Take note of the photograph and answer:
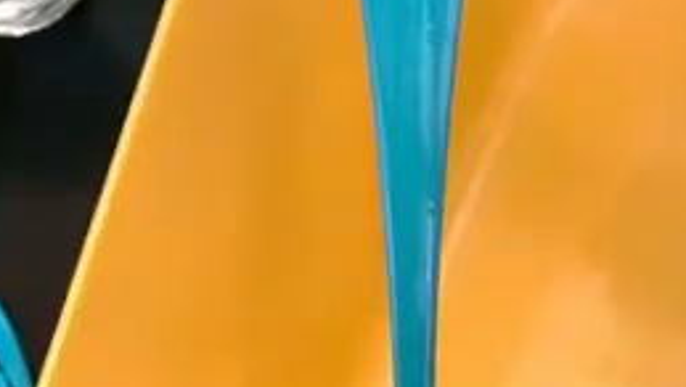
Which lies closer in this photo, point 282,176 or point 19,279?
point 282,176

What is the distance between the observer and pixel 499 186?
182 mm

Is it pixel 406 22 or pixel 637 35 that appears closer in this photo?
pixel 406 22

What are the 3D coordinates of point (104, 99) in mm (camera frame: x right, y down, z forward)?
(-84, -33, 306)

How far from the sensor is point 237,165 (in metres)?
0.157

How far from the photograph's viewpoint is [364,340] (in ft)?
0.621

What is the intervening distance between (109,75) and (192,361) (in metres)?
0.170

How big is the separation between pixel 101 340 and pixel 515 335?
81 millimetres

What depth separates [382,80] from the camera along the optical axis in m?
0.098

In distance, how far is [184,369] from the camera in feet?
0.538

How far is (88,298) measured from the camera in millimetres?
148

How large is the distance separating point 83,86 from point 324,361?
17.8 centimetres

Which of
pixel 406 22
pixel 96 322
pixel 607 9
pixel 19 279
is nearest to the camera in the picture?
pixel 406 22

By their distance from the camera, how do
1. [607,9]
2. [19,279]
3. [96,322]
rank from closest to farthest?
1. [96,322]
2. [607,9]
3. [19,279]

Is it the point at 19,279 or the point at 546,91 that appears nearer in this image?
the point at 546,91

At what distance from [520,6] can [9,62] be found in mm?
256

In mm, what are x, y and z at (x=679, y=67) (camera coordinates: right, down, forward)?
(61, -23, 161)

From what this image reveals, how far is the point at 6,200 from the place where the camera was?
344 mm

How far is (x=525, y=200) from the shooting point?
0.177m

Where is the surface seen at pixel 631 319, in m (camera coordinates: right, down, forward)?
(0.053, 0.023, 0.158)

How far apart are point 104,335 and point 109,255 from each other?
15 mm

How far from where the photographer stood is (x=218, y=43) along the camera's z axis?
0.484 ft

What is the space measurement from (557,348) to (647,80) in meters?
0.053
